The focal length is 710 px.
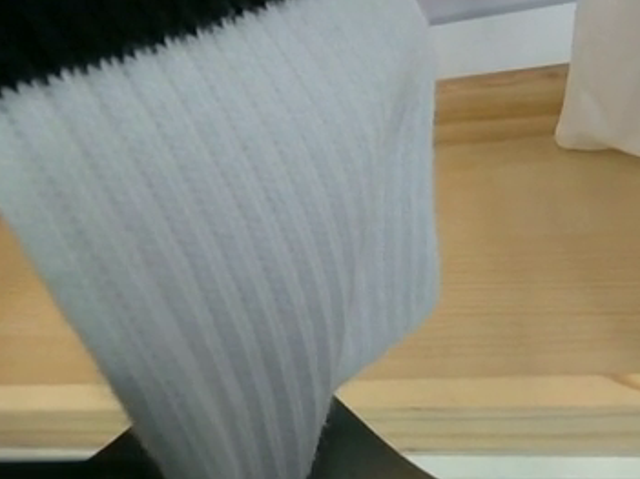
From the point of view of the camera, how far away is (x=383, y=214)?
0.279ft

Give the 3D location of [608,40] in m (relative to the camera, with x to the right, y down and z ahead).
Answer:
(0.151, -0.105, 0.390)

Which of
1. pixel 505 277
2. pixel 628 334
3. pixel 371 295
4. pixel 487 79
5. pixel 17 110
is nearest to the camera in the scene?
pixel 17 110

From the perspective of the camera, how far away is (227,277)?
0.064 m

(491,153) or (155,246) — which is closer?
(155,246)

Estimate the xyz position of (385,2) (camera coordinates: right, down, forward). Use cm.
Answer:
(0.8, -2.8, 8.4)

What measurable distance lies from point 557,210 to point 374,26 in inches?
15.45

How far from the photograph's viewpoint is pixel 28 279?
0.502m

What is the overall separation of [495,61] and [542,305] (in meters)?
0.229

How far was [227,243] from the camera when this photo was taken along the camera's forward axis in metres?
0.064

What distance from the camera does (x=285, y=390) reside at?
71 millimetres

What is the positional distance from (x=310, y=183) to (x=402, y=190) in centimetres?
1.9

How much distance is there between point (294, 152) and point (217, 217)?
12 millimetres

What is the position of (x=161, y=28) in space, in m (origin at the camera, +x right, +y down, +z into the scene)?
(-0.014, -0.018, 0.061)

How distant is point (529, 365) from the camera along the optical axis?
1.275 feet

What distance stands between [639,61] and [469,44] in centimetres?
20.9

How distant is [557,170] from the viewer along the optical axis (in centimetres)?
46.9

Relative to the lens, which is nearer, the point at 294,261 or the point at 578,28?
the point at 294,261

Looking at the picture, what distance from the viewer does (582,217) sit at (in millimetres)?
442

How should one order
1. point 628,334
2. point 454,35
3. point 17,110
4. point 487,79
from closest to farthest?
point 17,110 < point 628,334 < point 487,79 < point 454,35

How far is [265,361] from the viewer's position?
69 millimetres

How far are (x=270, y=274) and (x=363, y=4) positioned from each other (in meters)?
0.034

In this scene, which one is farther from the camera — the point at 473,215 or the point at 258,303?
the point at 473,215
